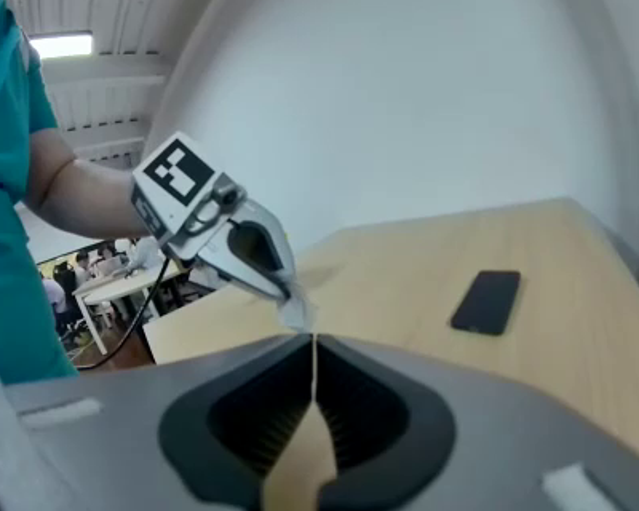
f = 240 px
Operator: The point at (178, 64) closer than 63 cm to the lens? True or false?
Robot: false
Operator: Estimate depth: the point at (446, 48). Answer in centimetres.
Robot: 59.7
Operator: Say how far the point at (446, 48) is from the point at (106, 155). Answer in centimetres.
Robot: 544.7
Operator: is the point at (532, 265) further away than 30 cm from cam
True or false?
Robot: true
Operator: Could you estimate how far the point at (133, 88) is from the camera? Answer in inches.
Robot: 80.5
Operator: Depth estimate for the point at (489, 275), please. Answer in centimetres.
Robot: 37.1
